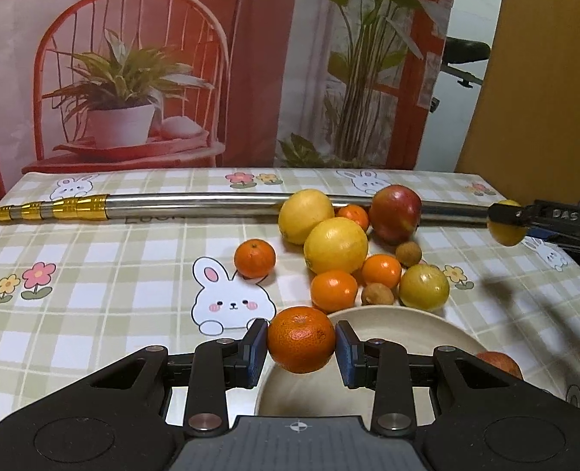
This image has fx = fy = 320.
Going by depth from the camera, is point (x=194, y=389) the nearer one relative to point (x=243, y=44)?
yes
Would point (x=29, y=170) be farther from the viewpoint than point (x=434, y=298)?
yes
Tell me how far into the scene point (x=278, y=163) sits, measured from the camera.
Roughly 26.4 inches.
